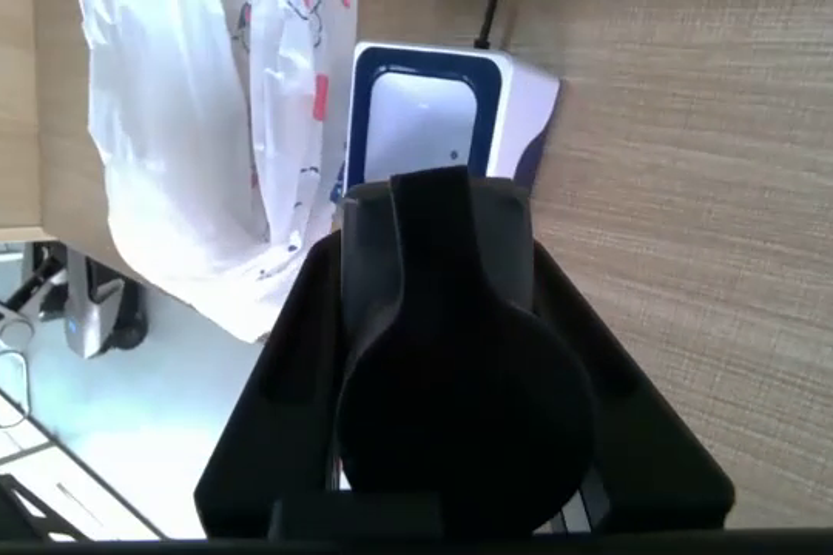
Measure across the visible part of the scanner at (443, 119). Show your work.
Real span ≈ 10.6 cm
Edges: (350, 114), (549, 125)
Span in the image = sqrt((549 - 350)^2 + (125 - 114)^2) = 199 px
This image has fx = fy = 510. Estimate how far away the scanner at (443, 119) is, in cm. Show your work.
Distance from the camera = focal length * real span / span in the image = 510 * 10.6 / 199 = 27.2 cm
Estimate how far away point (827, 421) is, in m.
0.22
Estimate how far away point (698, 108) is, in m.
0.24
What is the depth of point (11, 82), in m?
0.62
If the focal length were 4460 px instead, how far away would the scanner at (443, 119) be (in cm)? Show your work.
Distance from the camera = focal length * real span / span in the image = 4460 * 10.6 / 199 = 237.6 cm
